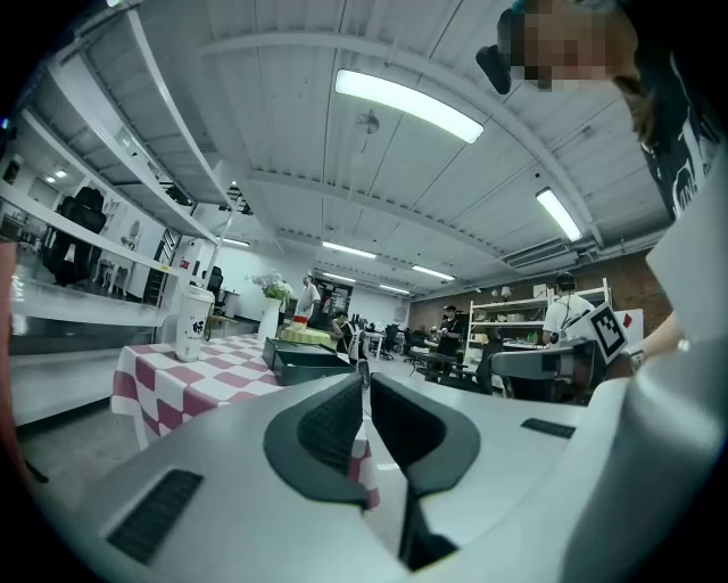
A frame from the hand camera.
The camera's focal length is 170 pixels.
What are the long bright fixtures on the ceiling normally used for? They are used to light up the room.
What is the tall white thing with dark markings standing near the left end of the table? It is a white cup or tumbler with a lid.
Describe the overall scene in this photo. A gripper is held up in a large indoor workspace with a white ceiling and long bright lights. A table with a checkered cover stands to the left, with a few items on it. Several people, desks, chairs and shelves can be seen further back.
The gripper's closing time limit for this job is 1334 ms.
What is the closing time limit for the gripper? 1334 ms
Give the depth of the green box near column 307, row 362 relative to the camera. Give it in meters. Maybe 0.57 m.
